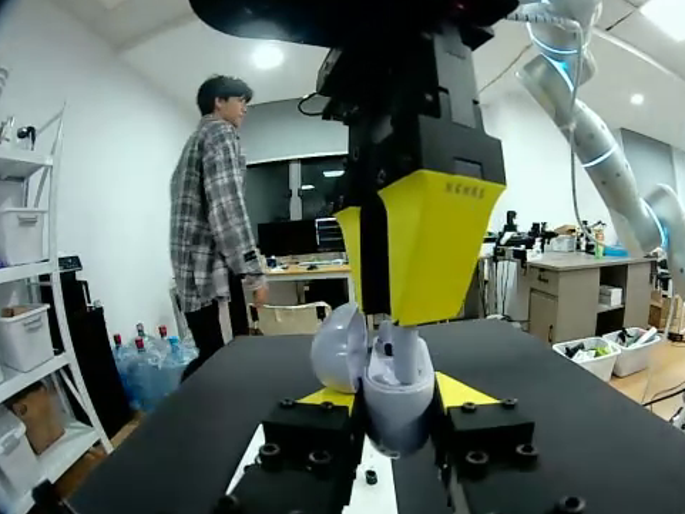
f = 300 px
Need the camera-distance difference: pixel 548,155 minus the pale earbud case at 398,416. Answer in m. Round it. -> ~2.46 m
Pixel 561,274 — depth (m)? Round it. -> ~1.42 m
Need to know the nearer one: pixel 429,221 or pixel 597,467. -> Pixel 429,221
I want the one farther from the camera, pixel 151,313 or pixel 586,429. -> Pixel 151,313
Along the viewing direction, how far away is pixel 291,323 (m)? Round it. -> ~1.54 m
